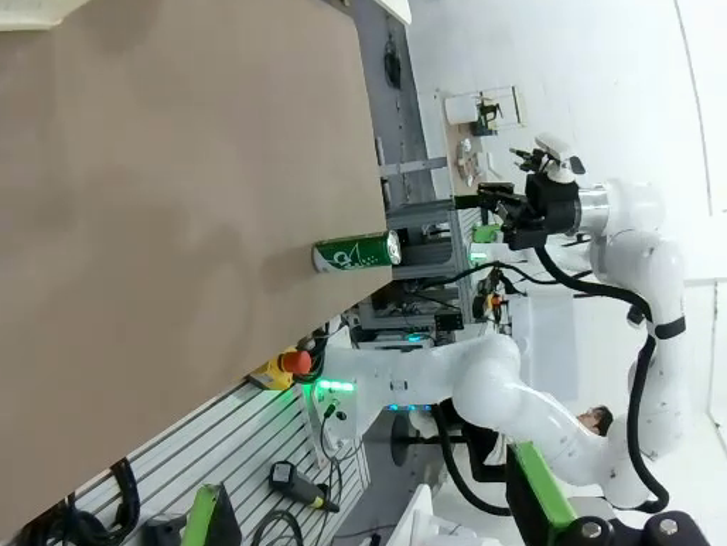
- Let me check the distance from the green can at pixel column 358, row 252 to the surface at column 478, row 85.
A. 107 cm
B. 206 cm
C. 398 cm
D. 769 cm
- C.
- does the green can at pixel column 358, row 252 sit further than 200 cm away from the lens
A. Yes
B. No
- B.
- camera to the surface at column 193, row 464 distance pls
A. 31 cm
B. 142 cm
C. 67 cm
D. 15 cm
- C.
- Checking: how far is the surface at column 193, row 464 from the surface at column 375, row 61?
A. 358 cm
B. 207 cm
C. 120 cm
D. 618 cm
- A.
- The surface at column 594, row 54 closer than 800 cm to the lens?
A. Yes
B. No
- A.
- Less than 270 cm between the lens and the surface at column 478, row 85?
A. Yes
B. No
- B.
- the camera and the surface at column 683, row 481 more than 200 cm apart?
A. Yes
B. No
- A.
